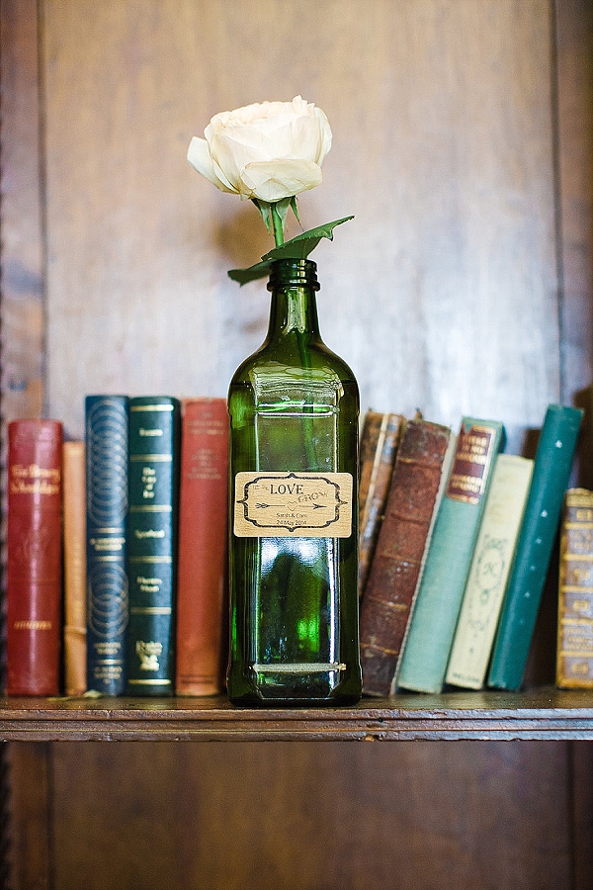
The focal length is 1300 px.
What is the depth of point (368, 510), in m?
0.864
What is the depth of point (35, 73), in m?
1.022
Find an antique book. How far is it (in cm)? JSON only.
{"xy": [152, 541], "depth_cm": 87.4}
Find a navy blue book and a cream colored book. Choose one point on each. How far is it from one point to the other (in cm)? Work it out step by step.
Navy blue book: at (106, 541), depth ≈ 87.9 cm
Cream colored book: at (74, 569), depth ≈ 89.5 cm
Gap across the image ≈ 3.2 cm
Depth gap = 89.5 − 87.9 = 1.6 cm
Distance = √(gap across the image² + depth gap²) = √(3.2² + 1.6²) = 3.6 cm
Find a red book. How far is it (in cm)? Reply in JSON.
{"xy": [203, 549], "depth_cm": 87.1}
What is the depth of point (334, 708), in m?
0.785
